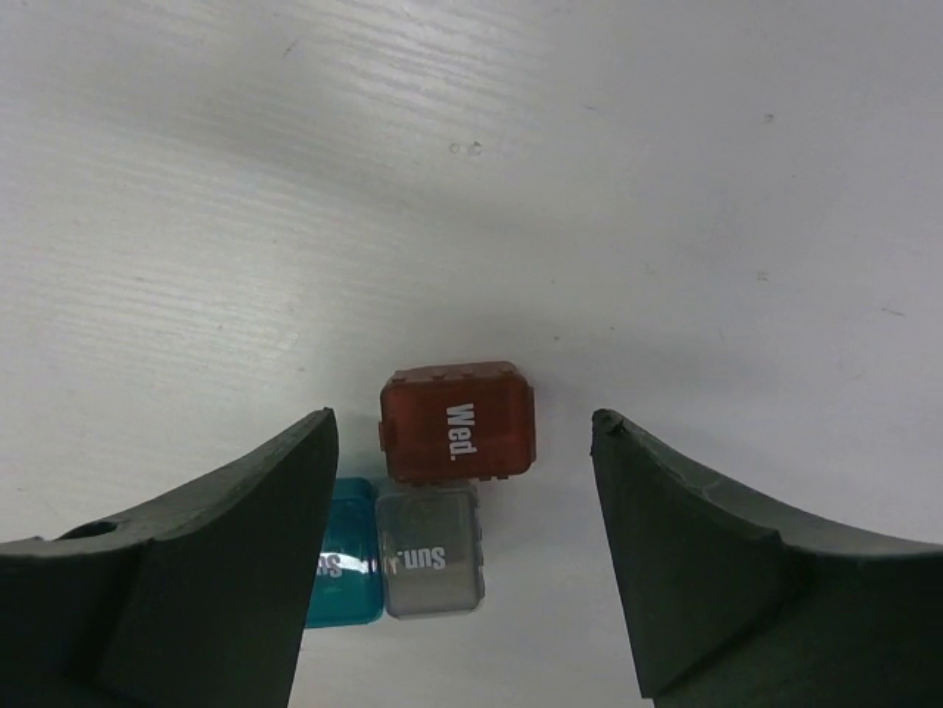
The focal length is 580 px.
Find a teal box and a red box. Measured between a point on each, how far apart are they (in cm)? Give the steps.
Teal box: pixel (348, 581), depth ≈ 15.6 cm
Red box: pixel (457, 419), depth ≈ 14.7 cm
Difference across the image ≈ 5.4 cm
Depth difference = 15.6 - 14.7 = 0.9 cm
Total distance = √(difference across the image² + depth difference²) = √(5.4² + 0.9²) = 5.5 cm
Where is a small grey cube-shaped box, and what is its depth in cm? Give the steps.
Pixel: (428, 527)
Edges: (380, 554), (479, 546)
Apparent size = √((479 - 380)² + (554 - 546)²) = 99 px
Physical size ≈ 2.7 cm
Distance from the camera = focal length × physical size / apparent size = 580 × 2.7 / 99 = 15.8 cm
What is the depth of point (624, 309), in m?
0.167
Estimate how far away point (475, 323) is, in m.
0.165
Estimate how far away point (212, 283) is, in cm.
15.8
